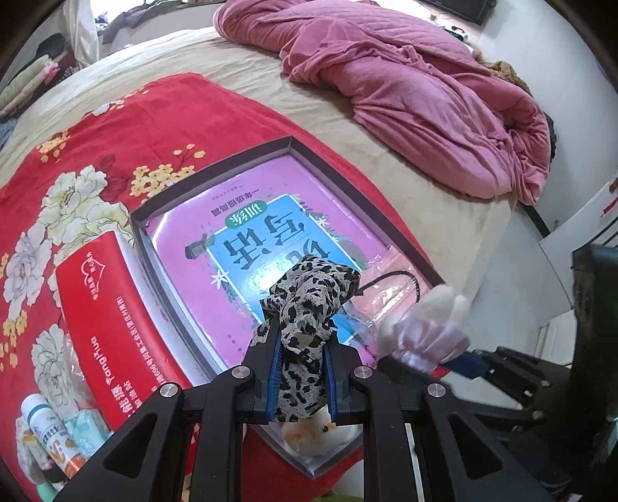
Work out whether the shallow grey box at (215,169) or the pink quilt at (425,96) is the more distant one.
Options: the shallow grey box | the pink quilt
the pink quilt
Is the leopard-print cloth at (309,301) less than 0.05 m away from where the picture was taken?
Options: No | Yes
No
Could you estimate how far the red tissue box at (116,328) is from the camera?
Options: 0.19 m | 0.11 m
0.11 m
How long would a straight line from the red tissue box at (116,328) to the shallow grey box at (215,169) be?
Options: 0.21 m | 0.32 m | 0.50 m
0.21 m
